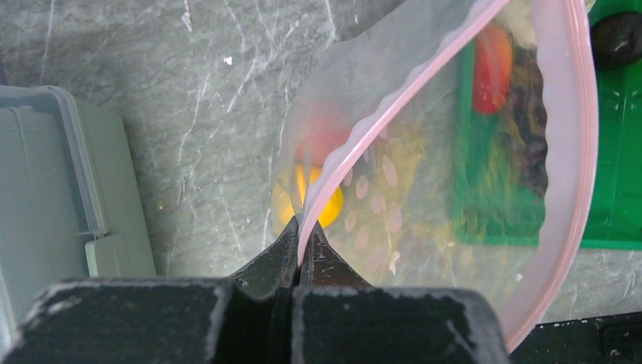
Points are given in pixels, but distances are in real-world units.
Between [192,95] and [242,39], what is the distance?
0.103 metres

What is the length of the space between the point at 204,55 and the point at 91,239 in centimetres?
27.0

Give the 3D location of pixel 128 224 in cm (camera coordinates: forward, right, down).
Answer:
(41.5, -24.5, 5.1)

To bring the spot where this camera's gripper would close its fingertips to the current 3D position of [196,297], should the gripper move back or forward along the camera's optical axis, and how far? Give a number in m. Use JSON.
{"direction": "back", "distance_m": 0.116}

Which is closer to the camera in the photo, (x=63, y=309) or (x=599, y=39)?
(x=63, y=309)

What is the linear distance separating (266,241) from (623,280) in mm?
503

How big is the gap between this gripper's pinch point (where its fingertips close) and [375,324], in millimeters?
118

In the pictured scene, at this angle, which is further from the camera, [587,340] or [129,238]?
[587,340]

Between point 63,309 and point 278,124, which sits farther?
point 278,124

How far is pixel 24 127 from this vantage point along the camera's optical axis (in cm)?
31.1

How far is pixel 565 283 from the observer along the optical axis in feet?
1.491

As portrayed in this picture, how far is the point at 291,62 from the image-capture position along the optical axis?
443 millimetres

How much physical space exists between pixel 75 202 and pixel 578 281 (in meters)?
0.646

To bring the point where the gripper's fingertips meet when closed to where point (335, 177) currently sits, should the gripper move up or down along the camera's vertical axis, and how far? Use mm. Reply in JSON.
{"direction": "up", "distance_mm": 19}

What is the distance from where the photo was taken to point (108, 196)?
1.260ft

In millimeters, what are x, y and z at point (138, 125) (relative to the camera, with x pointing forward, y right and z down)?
(460, -258, -83)

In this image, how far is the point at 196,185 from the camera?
1.525ft

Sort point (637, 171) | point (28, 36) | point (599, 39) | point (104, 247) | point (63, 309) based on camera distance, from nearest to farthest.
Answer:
point (63, 309)
point (104, 247)
point (599, 39)
point (637, 171)
point (28, 36)

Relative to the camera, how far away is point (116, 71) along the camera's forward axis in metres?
0.455

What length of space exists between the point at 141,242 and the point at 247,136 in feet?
0.668

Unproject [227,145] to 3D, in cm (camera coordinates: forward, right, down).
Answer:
(45.8, -13.0, -5.3)

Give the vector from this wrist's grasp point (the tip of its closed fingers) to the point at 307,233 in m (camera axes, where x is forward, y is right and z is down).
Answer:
(-0.034, 0.002, 0.000)

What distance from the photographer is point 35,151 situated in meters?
0.320

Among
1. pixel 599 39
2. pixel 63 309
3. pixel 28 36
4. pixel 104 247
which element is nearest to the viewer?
pixel 63 309

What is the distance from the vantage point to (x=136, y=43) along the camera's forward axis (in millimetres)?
450

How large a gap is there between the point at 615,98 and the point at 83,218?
0.668 m

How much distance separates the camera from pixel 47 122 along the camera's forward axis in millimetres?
332
